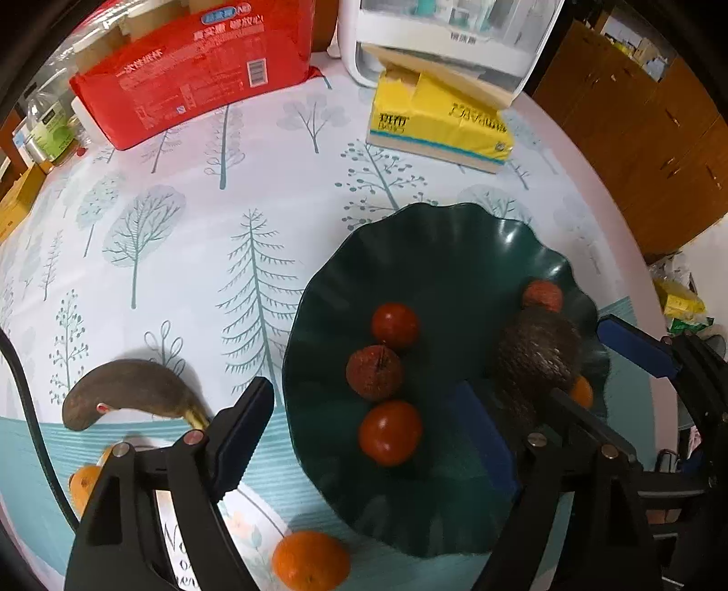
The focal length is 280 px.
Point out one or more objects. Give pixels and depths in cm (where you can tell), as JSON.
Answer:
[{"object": "red tomato", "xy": [394, 324], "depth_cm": 15.2}, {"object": "white plate", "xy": [255, 523], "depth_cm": 12.9}, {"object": "dark red lychee", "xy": [374, 372], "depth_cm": 13.9}, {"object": "brown banana", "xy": [123, 392]}, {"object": "dark green wavy plate", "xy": [451, 255], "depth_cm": 18.8}]

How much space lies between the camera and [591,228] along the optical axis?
0.239 meters

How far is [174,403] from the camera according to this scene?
13.2 cm

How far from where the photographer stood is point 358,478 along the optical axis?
0.437 ft

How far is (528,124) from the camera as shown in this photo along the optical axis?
11.61 inches

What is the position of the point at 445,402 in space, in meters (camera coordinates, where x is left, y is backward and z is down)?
(-0.052, -0.161, 0.058)

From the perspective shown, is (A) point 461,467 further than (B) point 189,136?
No

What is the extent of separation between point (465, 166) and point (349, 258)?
0.172 m

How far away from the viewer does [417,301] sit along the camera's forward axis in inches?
7.11

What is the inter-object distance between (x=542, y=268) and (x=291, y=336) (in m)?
0.189

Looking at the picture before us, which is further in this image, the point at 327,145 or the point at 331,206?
the point at 327,145

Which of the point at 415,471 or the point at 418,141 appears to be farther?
the point at 418,141

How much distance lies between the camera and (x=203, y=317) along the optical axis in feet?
0.553

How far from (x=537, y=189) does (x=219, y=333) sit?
1.080 feet

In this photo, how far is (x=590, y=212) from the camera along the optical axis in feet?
0.818

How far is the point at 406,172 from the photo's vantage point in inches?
8.82

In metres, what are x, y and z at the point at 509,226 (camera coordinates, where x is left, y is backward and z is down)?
(-0.113, -0.186, -0.063)

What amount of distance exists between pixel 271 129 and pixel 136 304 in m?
0.208
